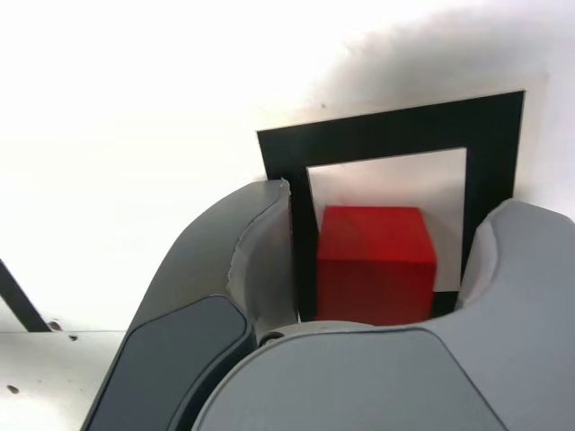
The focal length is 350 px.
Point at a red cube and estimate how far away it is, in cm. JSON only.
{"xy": [375, 253], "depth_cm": 12.2}
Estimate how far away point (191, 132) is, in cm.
14.7
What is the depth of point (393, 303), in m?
0.126
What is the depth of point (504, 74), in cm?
11.9
